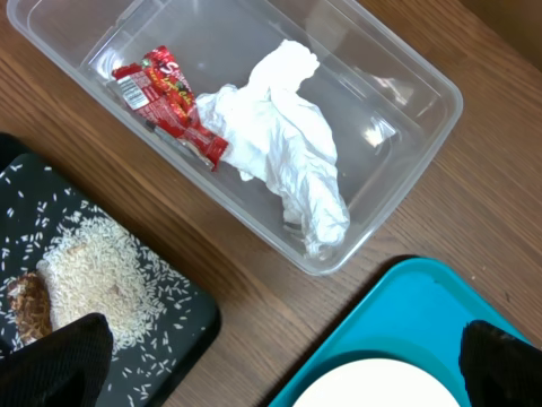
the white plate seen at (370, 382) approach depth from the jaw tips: 17 centimetres
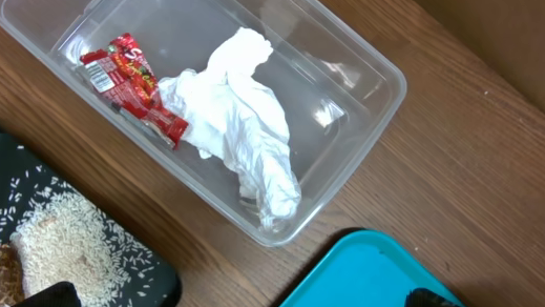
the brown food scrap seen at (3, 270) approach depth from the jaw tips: 18 centimetres
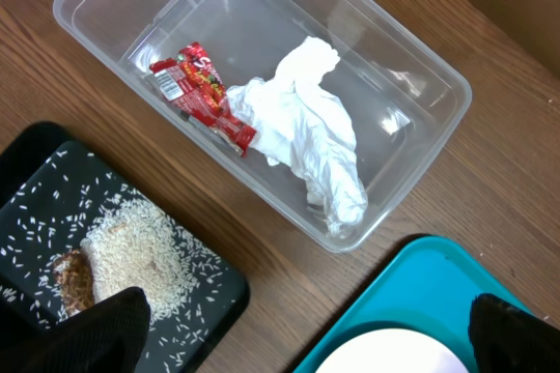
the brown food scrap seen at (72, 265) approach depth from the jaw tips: 19 centimetres
